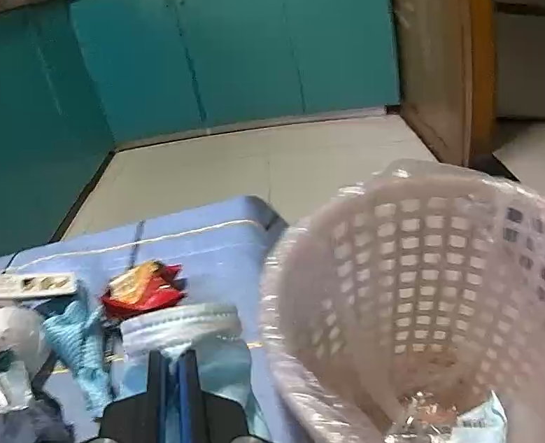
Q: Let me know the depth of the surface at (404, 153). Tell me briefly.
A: From the viewpoint of this photo, the surface at (404, 153) is 1.52 m away.
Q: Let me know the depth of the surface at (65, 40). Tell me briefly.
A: From the viewpoint of this photo, the surface at (65, 40) is 1.46 m away.
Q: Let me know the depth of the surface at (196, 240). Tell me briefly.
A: From the viewpoint of this photo, the surface at (196, 240) is 0.41 m away.
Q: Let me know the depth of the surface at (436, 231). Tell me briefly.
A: From the viewpoint of this photo, the surface at (436, 231) is 0.37 m away.
